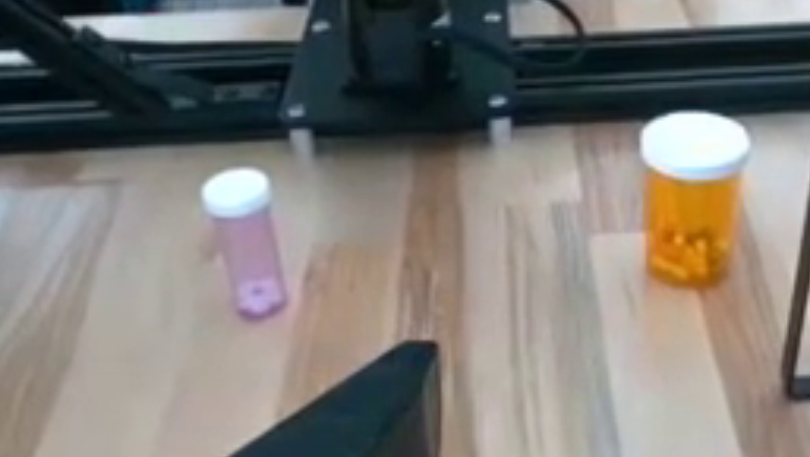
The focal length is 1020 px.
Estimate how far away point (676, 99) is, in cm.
57.4
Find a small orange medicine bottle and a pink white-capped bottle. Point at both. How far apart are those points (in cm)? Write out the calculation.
Small orange medicine bottle: at (691, 143), depth ≈ 43.1 cm
Pink white-capped bottle: at (237, 190), depth ≈ 41.5 cm
Difference across the image ≈ 18.8 cm
Depth difference = 43.1 - 41.5 = 1.6 cm
Total distance = sqrt(difference across the image^2 + depth difference^2) = sqrt(18.8^2 + 1.6^2) = 18.9 cm
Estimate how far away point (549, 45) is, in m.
0.615
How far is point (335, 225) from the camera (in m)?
0.499
